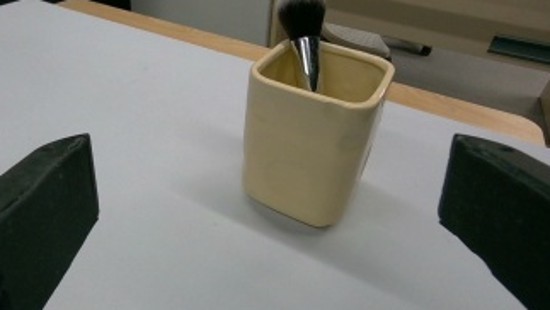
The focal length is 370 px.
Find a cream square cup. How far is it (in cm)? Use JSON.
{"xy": [309, 128], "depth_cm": 21.9}
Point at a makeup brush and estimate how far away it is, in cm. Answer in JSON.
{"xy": [302, 0], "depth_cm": 25.2}
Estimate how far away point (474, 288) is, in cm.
23.2
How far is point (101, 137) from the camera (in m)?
0.35
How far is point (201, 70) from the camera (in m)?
0.47
